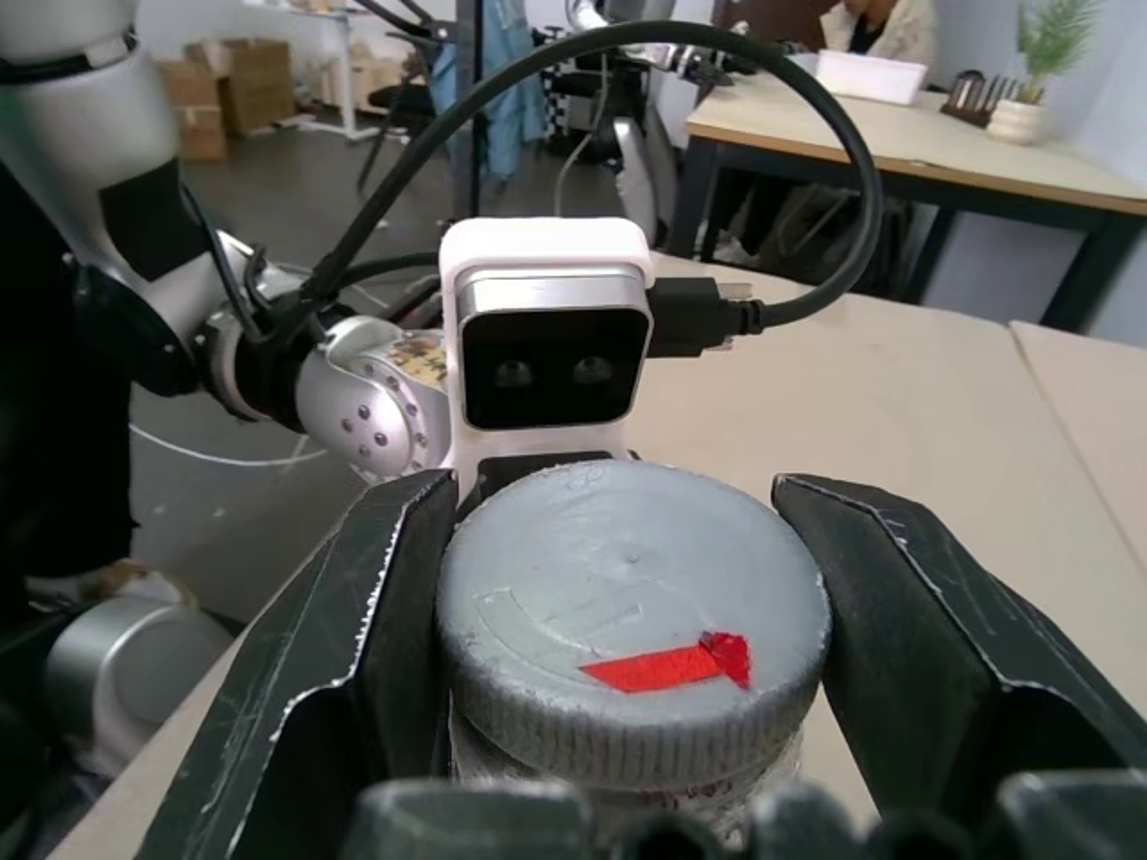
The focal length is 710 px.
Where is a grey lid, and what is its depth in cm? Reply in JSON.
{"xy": [606, 559], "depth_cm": 8.4}
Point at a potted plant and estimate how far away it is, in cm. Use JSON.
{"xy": [1049, 43], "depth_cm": 122.6}
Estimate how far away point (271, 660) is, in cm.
6.2
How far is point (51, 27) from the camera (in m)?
0.234
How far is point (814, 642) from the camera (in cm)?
7.5
